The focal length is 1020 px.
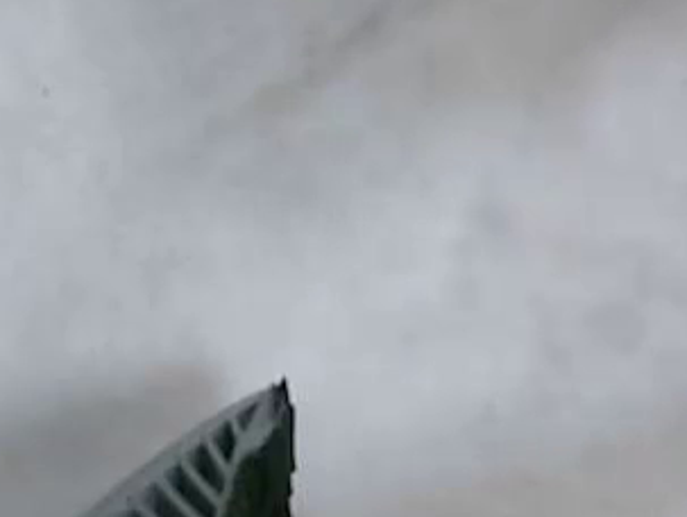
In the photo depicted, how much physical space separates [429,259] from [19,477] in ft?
0.220

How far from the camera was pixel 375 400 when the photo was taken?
0.492 ft

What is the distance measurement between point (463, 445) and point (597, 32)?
0.212ft

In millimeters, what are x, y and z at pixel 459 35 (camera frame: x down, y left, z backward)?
(-34, -17, -153)

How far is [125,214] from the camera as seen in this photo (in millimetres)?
153

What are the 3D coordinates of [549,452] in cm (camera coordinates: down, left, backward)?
(2.8, -3.0, -14.9)

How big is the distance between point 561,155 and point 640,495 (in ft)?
0.167

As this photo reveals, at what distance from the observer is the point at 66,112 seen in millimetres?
154

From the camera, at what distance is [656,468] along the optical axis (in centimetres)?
14.9

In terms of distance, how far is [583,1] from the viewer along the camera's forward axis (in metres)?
0.153

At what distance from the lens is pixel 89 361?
151 mm

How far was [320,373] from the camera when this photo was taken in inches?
5.92

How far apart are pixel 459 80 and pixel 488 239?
24 millimetres

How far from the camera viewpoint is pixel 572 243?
15.1 centimetres

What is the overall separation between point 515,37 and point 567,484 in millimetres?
67

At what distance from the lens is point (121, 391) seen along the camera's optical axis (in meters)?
0.150

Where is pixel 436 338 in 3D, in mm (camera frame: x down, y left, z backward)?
(12, -14, -150)

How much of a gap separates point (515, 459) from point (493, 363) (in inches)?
0.56
